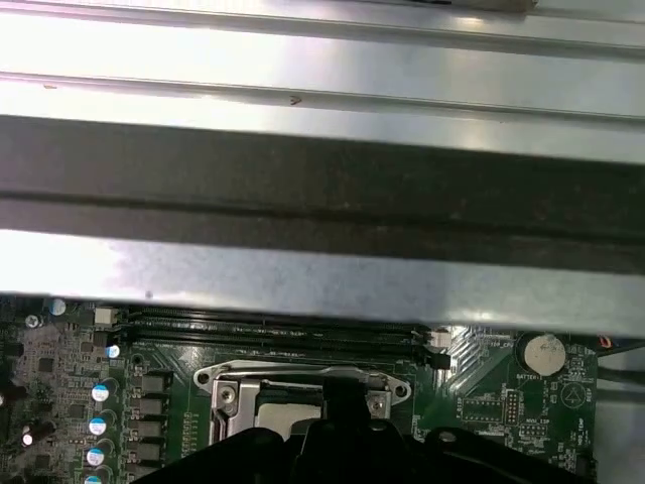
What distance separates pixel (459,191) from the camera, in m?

That's 0.042 metres.

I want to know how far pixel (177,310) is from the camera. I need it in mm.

Estimated at 187 millimetres.

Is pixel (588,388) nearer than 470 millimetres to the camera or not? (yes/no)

Yes.

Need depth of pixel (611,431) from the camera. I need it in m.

The depth is 0.206 metres.

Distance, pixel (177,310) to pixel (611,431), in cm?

Around 22.9 centimetres.

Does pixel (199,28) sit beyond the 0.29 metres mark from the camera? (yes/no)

No.

